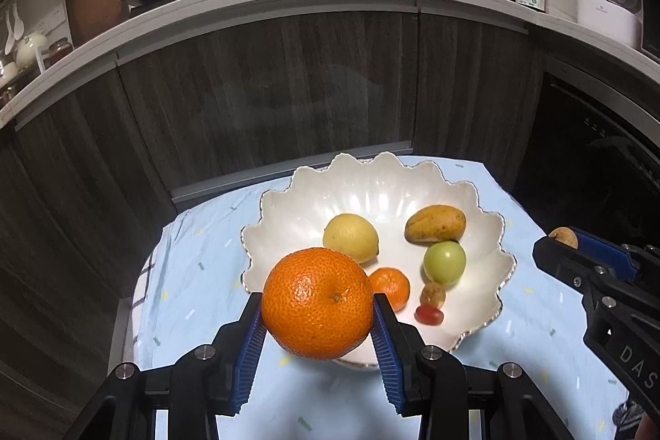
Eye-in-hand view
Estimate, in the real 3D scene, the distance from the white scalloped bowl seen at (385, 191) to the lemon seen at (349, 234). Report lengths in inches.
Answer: 4.5 inches
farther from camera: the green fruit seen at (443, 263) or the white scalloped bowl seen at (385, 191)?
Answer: the white scalloped bowl
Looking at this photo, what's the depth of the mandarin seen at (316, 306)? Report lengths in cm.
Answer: 9.6 centimeters
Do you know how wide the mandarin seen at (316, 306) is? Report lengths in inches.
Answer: 1.7 inches
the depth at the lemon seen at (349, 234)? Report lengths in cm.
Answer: 29.3 centimeters
